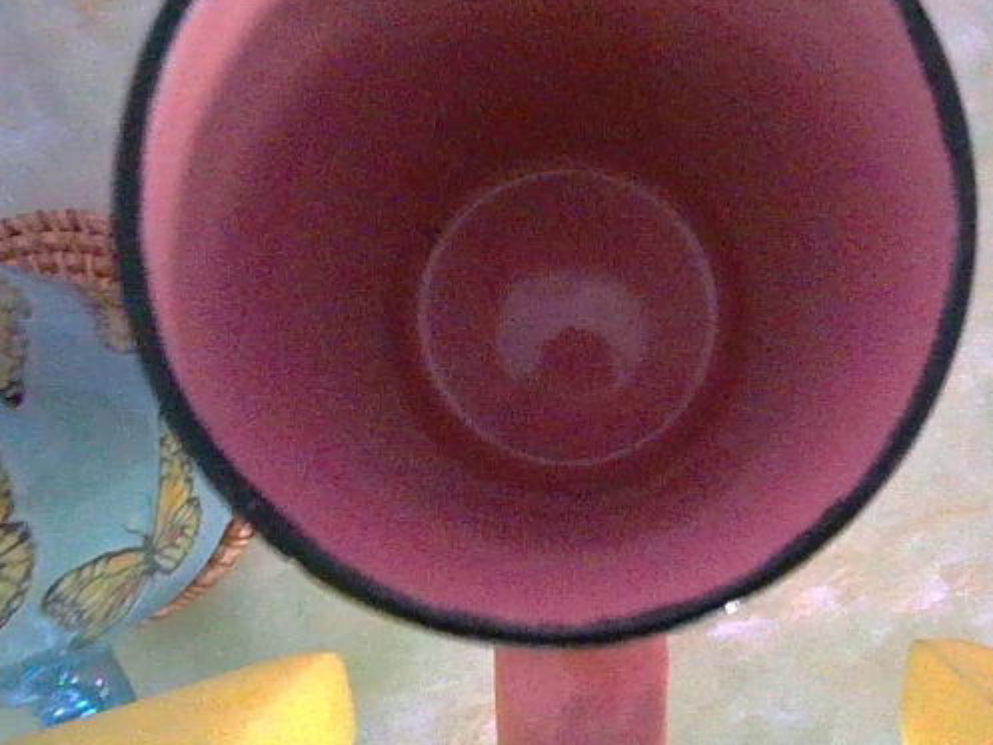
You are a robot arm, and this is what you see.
- the pink cup at x=548, y=218 L-R distance from jaws (m): left: 0.018
- TCP correction for the wicker coaster at x=68, y=246 (m): left: 0.139; up: 0.021
- the wicker coaster at x=68, y=246 depth along approach from the fingertips (m): 0.121
